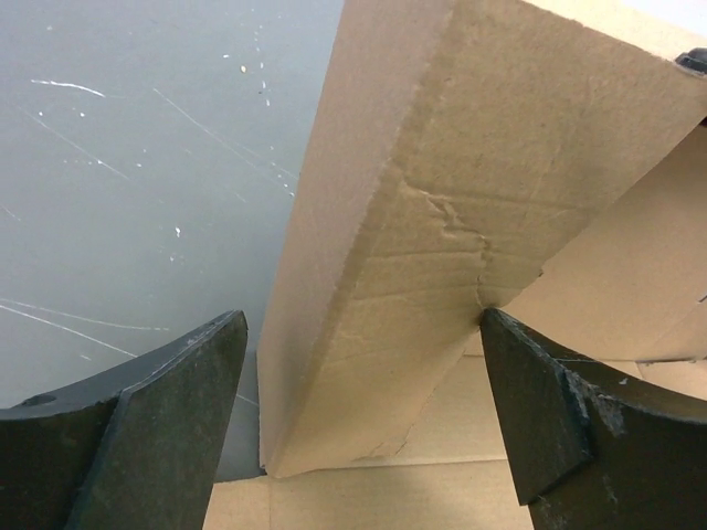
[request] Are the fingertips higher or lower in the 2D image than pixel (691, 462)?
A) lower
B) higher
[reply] B
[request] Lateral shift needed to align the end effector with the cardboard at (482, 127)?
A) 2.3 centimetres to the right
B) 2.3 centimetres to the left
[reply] A
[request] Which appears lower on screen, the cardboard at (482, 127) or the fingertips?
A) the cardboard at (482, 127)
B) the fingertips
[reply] B
